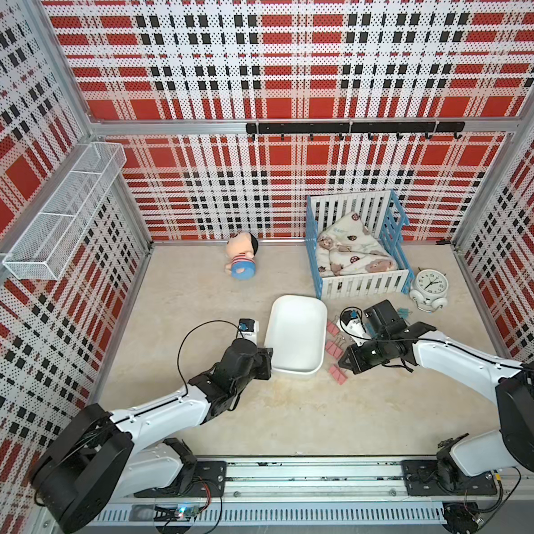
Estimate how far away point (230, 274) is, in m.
1.104
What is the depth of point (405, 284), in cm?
105.7
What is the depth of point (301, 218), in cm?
123.6
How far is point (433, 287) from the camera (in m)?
1.046
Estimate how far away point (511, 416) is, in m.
0.447
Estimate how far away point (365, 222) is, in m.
1.188
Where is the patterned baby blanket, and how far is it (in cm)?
(346, 247), 119.2 cm
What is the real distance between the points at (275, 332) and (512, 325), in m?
0.715
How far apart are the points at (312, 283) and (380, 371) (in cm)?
35.8
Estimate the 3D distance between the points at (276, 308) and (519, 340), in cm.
71.7
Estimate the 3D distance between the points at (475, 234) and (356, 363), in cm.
74.3
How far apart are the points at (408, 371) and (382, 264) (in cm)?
41.1
